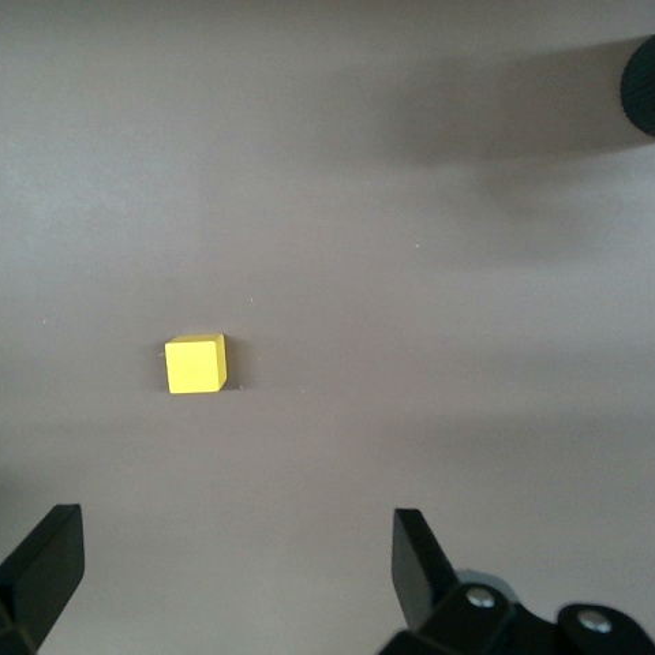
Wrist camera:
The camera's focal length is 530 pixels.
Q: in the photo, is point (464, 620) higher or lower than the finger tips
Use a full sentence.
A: Point (464, 620) is lower in the photo.
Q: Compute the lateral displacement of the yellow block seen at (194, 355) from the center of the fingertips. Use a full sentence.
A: Centering the tool tip on the yellow block seen at (194, 355) calls for a sideways translation of 6.5 centimeters left.
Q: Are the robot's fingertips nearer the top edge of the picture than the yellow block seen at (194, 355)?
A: No.
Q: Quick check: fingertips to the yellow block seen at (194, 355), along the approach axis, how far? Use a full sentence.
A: Looking down the gripper's axis, the fingertips are behind the yellow block seen at (194, 355) by 33.8 centimeters.
